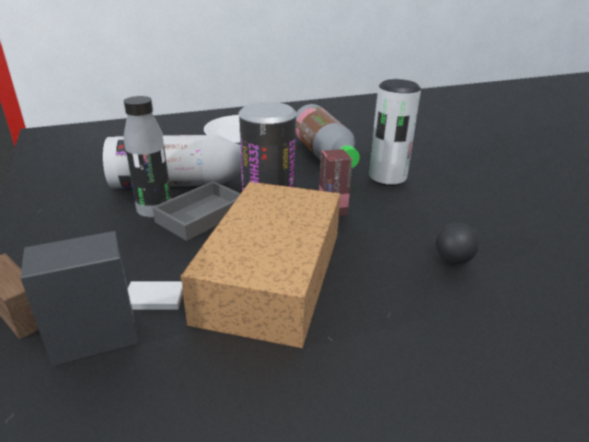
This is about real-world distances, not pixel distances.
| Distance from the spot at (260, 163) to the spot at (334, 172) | 8.5cm |
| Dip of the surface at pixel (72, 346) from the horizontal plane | 90° |
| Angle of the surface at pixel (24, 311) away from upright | 0° |
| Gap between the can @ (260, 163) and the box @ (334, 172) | 3.0cm |
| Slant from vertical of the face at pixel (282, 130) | 0° |
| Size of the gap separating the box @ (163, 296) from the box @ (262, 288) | 1.7cm |
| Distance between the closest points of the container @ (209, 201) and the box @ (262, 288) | 2.8cm |
